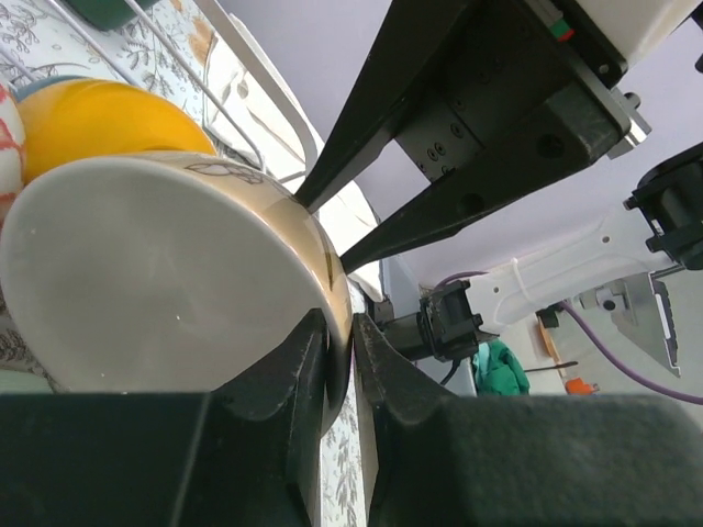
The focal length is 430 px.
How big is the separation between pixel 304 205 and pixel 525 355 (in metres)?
2.67

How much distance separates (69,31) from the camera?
11.39 inches

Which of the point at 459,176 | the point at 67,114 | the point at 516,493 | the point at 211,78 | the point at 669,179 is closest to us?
the point at 516,493

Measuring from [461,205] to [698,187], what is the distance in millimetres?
347

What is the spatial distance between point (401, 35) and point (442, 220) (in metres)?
0.06

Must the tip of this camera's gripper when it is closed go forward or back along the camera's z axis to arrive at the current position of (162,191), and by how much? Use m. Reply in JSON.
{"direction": "back", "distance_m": 0.023}

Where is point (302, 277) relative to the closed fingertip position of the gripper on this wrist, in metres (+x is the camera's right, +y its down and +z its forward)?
(-0.010, -0.015, -0.027)

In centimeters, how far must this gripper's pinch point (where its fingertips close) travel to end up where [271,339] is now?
3.1

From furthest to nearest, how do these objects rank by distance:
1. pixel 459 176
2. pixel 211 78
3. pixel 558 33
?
pixel 211 78 > pixel 459 176 > pixel 558 33

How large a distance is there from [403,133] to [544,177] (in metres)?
0.09

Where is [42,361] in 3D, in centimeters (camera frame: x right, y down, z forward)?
(-10.7, 3.4, 15.1)

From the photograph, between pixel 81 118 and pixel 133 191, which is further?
pixel 81 118

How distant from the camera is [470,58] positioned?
139mm

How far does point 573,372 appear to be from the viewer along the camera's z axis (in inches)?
94.00

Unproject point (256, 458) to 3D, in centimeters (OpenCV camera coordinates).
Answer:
(-1.0, 2.2, 5.0)

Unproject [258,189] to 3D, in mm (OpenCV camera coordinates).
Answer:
(-26, -24, 134)

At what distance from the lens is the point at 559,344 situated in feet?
8.33

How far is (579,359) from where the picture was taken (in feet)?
7.96

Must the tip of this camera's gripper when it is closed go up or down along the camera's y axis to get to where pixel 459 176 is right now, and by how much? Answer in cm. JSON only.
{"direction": "up", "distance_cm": 4.8}

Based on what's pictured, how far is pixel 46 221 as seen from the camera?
12.9cm

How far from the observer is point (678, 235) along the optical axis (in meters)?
0.37

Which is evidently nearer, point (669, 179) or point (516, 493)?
point (516, 493)

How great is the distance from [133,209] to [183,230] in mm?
16

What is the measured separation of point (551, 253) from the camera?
0.45 m

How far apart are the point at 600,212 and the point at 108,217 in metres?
0.86

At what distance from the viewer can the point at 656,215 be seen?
39.1 cm

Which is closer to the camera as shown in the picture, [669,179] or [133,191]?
[133,191]
